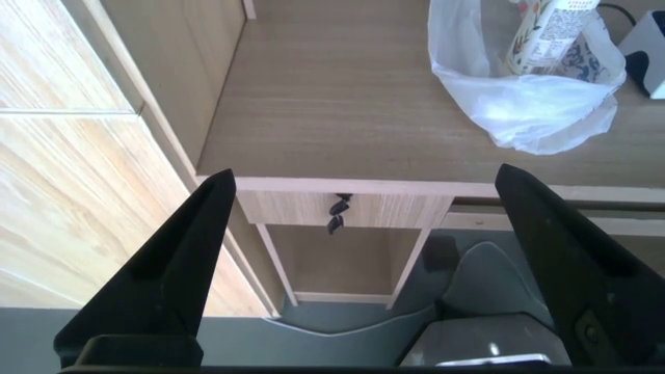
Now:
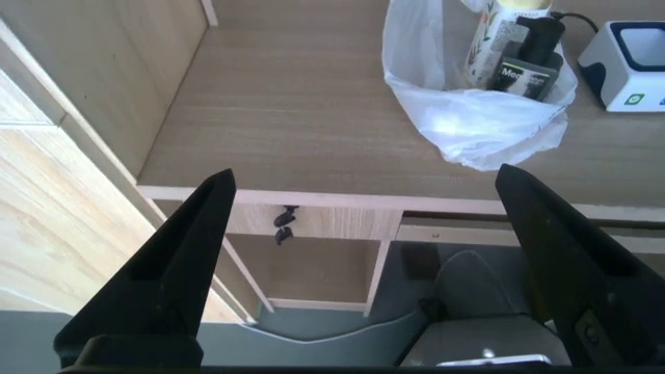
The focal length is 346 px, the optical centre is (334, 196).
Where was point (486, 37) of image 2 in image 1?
[536, 26]
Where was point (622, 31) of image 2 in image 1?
out of view
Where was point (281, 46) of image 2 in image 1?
[320, 38]
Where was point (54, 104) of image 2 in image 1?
[135, 93]
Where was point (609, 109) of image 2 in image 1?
[653, 96]
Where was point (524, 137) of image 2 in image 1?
[578, 123]
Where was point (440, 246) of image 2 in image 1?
[458, 239]
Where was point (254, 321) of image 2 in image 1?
[278, 315]
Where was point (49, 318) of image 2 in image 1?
[73, 315]
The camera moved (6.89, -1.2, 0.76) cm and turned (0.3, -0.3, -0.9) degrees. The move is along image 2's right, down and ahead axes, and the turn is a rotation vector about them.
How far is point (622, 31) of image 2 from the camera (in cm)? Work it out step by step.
In image 1: out of view, so can't triangulate
Depth ≈ 45.4 cm
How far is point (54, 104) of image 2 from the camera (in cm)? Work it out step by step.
In image 1: (135, 93)
Lens distortion: small
Corrected for the turn = (135, 93) rotated by (-0.3, 0.3, 0.9) degrees = (139, 92)
Shift in x = 139 − 54 = 85 px
Pixels from centre = 139 − 334 = -195 px
Depth = (focal length × move right − pixels from centre × move ahead) / shift = (346 × 6.89 − (-195) × 0.76) / 85 = (2383.94 − (-148.2)) / 85 = 2532.14 / 85 = 29.8 cm
